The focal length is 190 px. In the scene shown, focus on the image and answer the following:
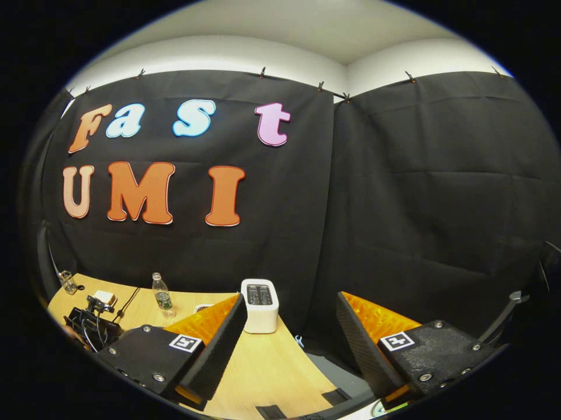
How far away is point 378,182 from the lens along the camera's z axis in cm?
70.3

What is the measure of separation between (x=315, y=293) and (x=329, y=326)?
0.770 ft

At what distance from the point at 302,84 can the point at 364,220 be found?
86.2 centimetres

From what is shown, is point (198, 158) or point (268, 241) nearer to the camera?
point (198, 158)

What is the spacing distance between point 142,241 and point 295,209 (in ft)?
2.351

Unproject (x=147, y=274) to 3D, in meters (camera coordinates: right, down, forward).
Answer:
(-0.623, 0.318, 0.684)

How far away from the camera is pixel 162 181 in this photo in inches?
26.36

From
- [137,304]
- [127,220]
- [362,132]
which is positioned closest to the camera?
[137,304]

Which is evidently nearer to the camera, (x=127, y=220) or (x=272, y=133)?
(x=127, y=220)

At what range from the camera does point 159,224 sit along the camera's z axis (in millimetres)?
692

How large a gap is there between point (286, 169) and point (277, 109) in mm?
335

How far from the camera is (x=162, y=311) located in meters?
0.492

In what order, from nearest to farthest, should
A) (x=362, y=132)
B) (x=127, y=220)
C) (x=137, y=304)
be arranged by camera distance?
(x=137, y=304) → (x=127, y=220) → (x=362, y=132)

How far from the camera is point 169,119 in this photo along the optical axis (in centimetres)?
63.2

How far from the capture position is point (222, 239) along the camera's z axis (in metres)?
0.807

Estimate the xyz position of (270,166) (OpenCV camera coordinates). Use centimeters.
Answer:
(-4.5, -22.3, 84.4)

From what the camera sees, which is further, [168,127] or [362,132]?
[362,132]

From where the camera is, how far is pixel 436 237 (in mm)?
460

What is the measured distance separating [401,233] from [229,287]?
80.7cm

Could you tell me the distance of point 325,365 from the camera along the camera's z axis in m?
0.682

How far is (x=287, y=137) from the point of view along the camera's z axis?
85.2cm

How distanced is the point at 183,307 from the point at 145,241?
0.353 metres

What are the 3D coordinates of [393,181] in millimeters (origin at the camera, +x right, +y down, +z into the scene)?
(429, -137, 639)
